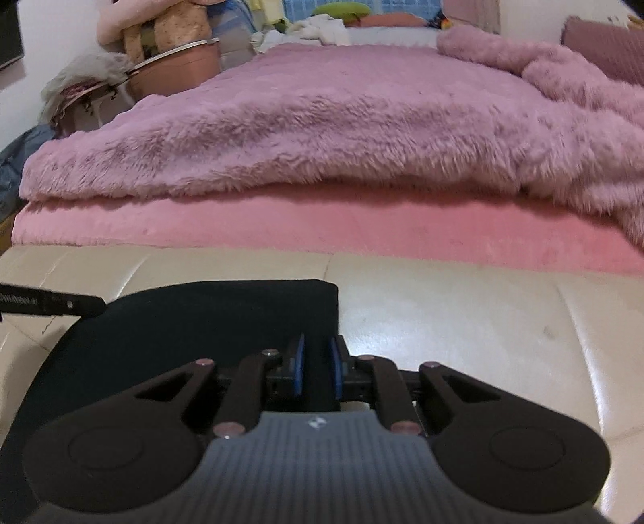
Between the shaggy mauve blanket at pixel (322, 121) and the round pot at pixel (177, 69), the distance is 66.0 inches.
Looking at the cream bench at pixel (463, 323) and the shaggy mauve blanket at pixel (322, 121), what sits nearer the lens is the cream bench.
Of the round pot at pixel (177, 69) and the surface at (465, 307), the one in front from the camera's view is the surface at (465, 307).
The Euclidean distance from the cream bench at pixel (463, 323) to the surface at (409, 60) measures 40.0 inches.
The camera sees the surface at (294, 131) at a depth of 10.8 inches.
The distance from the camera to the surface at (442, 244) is 9.8 inches.
